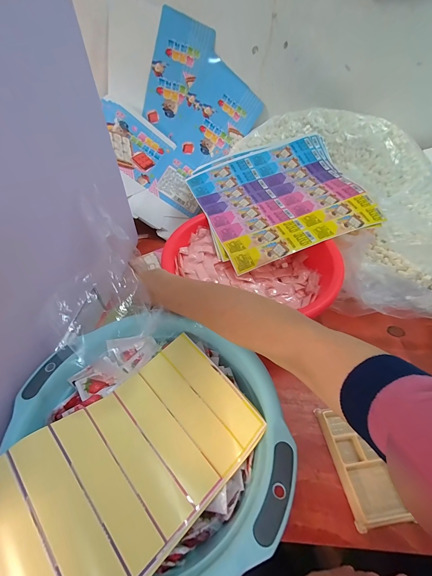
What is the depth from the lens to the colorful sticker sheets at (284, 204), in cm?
60.1
